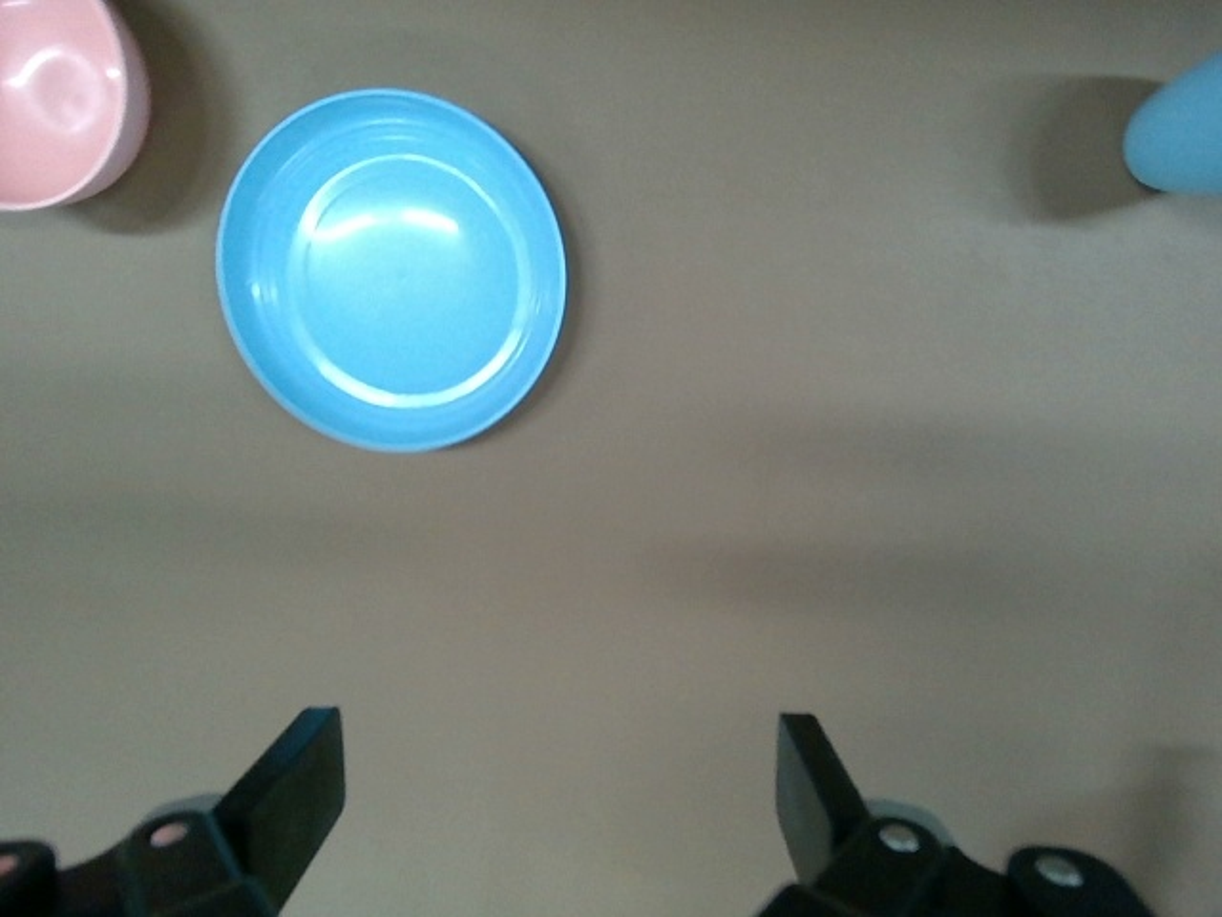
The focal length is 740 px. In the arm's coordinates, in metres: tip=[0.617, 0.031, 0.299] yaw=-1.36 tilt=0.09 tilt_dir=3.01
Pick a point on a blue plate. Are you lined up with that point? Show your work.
Blue plate: at (392, 249)
Spot straight below the gripper: (607, 460)
Gap right in the image ~ -0.122 m
Gap up in the image ~ 0.128 m
Image right, in the arm's axes = (cos(yaw), sin(yaw)) = (cos(-1.36), sin(-1.36)) = (0.209, -0.978)
Image up, in the arm's axes = (-sin(yaw), cos(yaw)) = (0.978, 0.209)
Move = gap right * image right + gap up * image up = -0.122 * (0.209, -0.978) + 0.128 * (0.978, 0.209) = (0.100, 0.146) m
New position = tip + move = (0.617, 0.031) + (0.100, 0.146) = (0.717, 0.177) m
Length of the move = sqrt(0.100**2 + 0.146**2) = 0.177 m
Lined up (within 0.02 m)? 0.177 >= 0.02, so no
